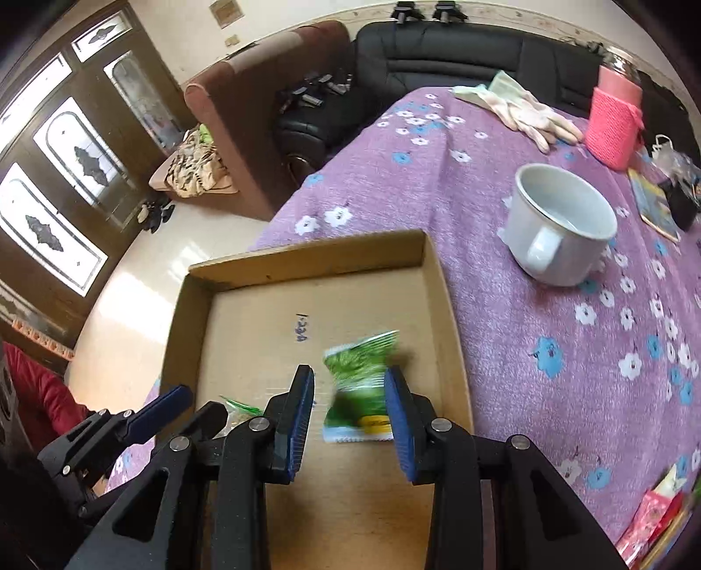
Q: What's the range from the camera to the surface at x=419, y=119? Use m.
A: Roughly 0.304 m
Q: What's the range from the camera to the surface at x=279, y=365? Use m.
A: Roughly 0.189 m
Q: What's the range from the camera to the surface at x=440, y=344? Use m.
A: Roughly 0.164 m
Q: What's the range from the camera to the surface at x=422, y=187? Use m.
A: Roughly 0.238 m
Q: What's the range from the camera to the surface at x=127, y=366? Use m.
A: Roughly 1.375 m
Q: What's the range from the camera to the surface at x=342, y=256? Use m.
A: Roughly 0.196 m
